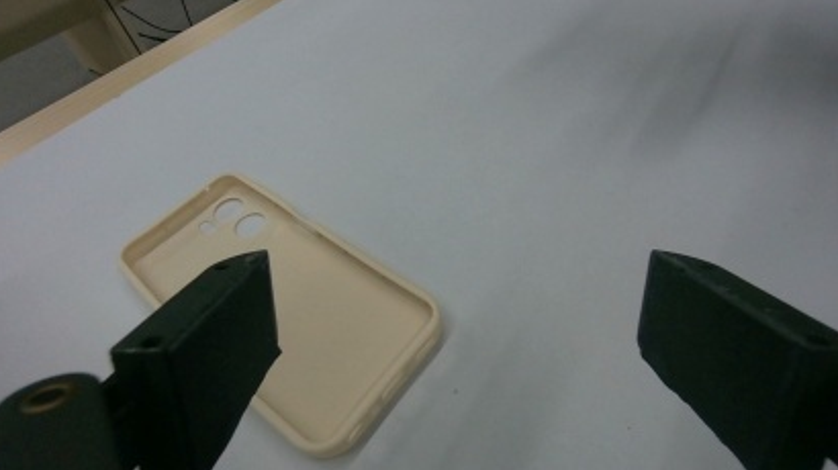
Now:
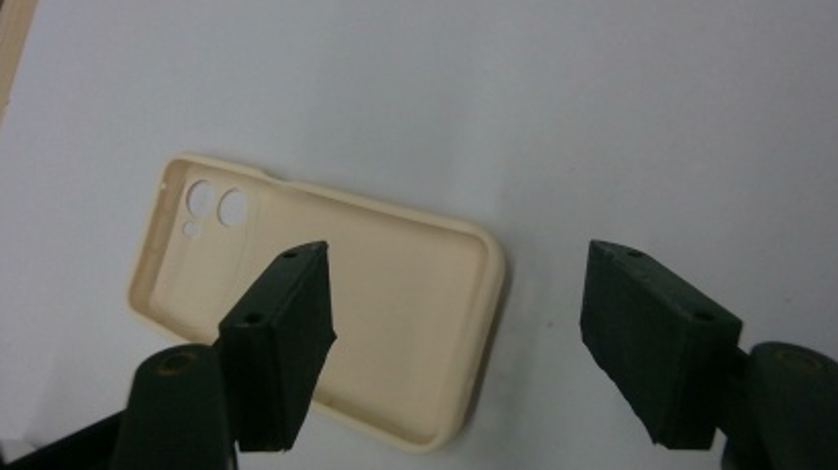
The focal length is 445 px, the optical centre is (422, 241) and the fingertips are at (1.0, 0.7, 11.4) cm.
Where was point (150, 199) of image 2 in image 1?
[187, 194]
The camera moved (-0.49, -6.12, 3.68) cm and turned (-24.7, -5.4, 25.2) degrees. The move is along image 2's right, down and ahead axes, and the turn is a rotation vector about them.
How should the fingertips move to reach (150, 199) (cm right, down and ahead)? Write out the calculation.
Match in image 1: (187, 194)
Lens distortion: small
With the camera's turn undone = (187, 194) rotated by (24.7, 5.4, -25.2) degrees = (179, 101)
Shift in y = 101 - 199 = -98 px
Pixels from centre = 101 - 241 = -140 px
Depth = (focal length * move down - pixels from centre * move ahead) / shift = (445 * (-6.12) - (-140) * 3.68) / (-98) = (-2723.4 - (-515.2)) / (-98) = -2208.2 / (-98) = 22.5 cm
Right of the camera ~ -14.0 cm
Down from the camera ~ -2.2 cm
Offset = (right, down, depth) - fingertips = (-14.0, -2.2, 22.5) - (1.0, 0.7, 11.4) = (-15.0, -2.9, 11.1) cm
Between the fingers? no
